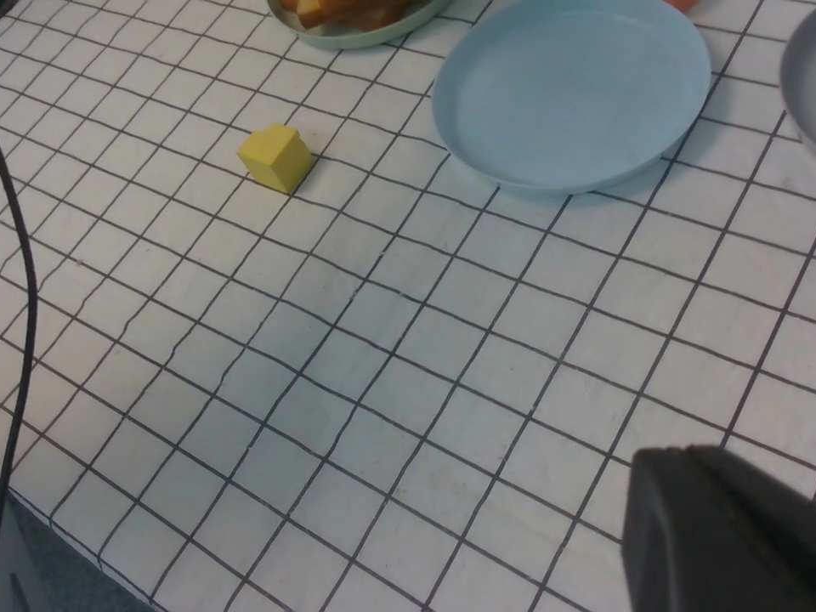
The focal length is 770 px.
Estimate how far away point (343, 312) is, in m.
0.514
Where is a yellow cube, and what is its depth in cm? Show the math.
Position in the image: (274, 154)
Opposite edges: (260, 131), (294, 187)
Apparent size = sqrt((294 - 260)**2 + (187 - 131)**2) = 66 px
Physical size ~ 4.7 cm
Distance = focal length * physical size / apparent size = 770 * 4.7 / 66 = 54.8 cm
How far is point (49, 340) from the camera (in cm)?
57.5
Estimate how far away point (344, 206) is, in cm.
56.0
